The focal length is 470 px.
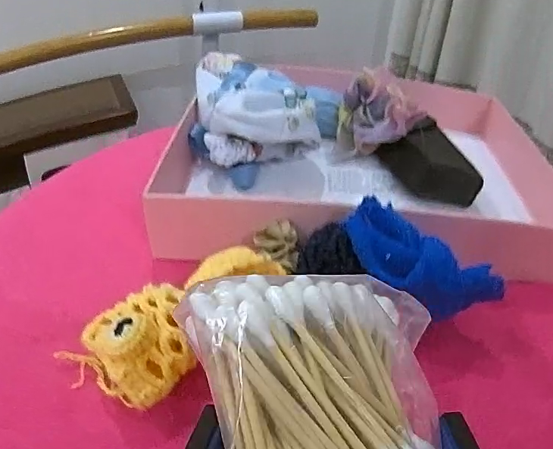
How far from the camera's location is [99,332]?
9.07 inches

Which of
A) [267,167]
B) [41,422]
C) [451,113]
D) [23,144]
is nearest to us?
[41,422]

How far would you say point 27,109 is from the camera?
1.29m

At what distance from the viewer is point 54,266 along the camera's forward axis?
0.31 meters

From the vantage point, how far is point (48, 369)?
0.24 metres

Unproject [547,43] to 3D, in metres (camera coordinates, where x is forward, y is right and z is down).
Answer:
(1.099, 0.725, -0.534)

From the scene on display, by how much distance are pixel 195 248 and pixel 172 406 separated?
11.6 centimetres

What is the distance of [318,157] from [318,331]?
0.32m

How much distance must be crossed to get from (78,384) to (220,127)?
21.0cm

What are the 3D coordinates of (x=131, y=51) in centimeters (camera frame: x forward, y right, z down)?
(147.3, -49.2, -58.7)

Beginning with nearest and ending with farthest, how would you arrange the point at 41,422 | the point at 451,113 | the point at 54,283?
the point at 41,422
the point at 54,283
the point at 451,113

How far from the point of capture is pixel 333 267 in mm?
259

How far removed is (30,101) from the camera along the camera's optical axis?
52.63 inches

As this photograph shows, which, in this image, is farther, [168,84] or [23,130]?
[168,84]

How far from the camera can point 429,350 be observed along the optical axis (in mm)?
265

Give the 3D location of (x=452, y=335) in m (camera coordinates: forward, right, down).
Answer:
(0.274, 0.109, 0.068)

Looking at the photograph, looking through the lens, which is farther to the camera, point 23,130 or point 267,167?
point 23,130

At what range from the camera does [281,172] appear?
0.40 metres

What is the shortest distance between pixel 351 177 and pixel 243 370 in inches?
11.99

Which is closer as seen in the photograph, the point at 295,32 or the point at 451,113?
the point at 451,113

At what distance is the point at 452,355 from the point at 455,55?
1379 millimetres

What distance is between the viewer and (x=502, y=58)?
1.23 meters

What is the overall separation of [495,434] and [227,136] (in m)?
0.28
